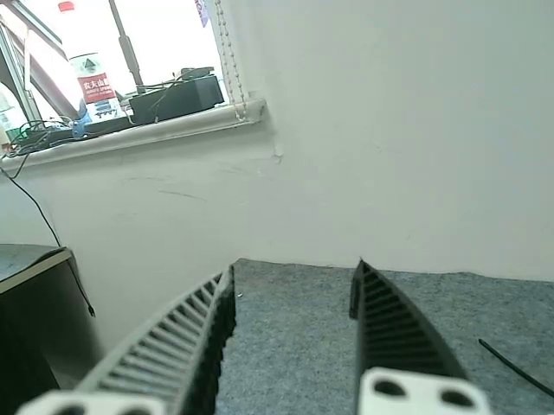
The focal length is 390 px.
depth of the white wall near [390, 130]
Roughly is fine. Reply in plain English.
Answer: The range from the camera to the white wall near [390, 130] is 50 cm.
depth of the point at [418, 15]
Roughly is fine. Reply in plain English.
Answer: The range from the camera to the point at [418, 15] is 45 cm.
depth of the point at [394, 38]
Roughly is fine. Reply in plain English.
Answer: The range from the camera to the point at [394, 38] is 47 cm.
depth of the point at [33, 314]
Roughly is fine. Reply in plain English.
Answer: The range from the camera to the point at [33, 314] is 120 cm.
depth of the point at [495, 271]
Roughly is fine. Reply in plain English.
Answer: The range from the camera to the point at [495, 271] is 49 cm.
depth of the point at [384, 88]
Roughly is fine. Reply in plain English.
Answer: The range from the camera to the point at [384, 88] is 49 cm.
